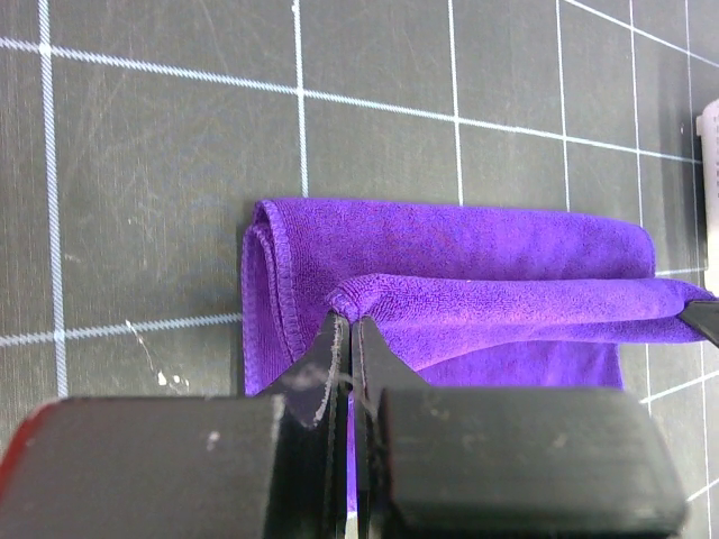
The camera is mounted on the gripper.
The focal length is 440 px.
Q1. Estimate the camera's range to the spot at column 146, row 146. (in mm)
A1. about 182 millimetres

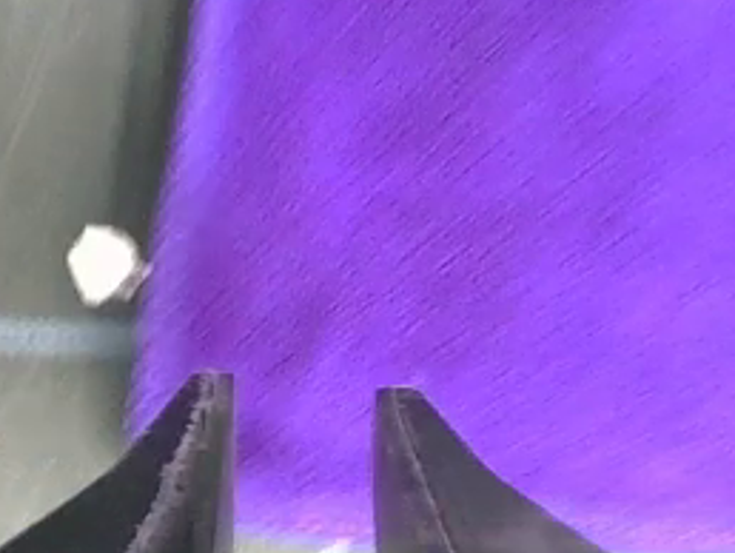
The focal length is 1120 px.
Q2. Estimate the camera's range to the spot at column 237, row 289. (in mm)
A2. about 178 millimetres

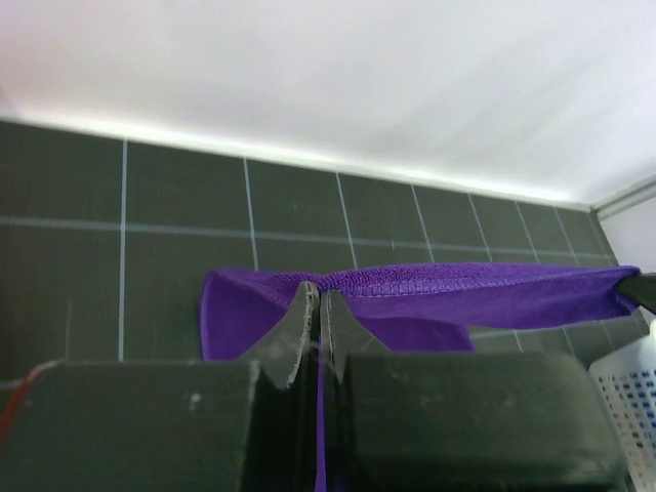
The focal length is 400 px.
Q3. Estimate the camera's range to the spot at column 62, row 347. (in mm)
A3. about 255 millimetres

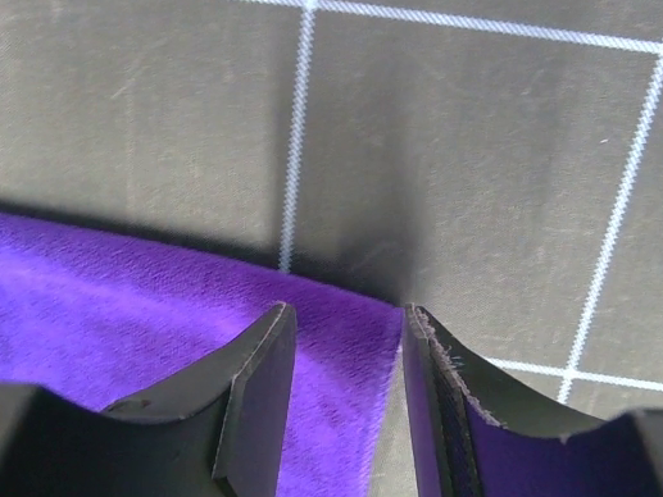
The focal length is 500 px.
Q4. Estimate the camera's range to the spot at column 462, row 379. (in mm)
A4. about 88 millimetres

